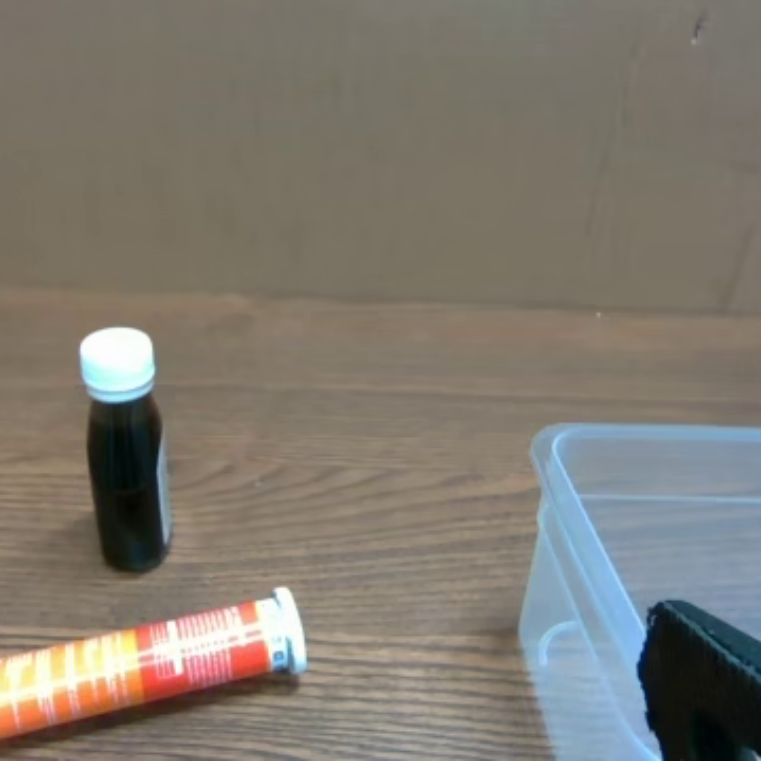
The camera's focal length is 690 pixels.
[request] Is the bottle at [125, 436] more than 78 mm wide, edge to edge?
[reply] no
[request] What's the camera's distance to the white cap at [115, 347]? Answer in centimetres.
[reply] That's 28.5 cm.
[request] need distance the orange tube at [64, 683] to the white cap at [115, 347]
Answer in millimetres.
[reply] Straight line: 129 mm.
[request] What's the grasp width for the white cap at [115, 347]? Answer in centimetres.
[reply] roughly 2.9 cm
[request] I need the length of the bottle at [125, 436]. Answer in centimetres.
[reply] It's 11.6 cm long.
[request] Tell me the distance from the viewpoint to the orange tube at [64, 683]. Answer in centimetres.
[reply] I'd say 24.6 cm.
